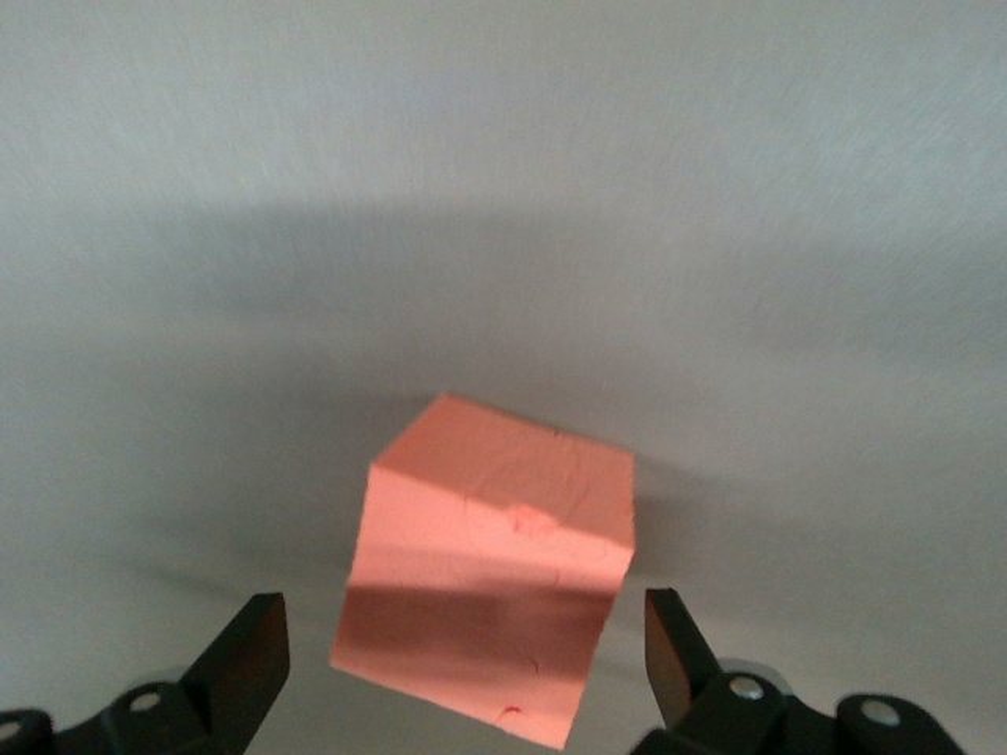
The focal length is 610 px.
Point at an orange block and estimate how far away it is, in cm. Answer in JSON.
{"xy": [494, 543], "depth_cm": 13.8}
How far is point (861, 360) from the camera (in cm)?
17.2
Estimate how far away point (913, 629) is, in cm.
19.1
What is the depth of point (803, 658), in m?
0.201
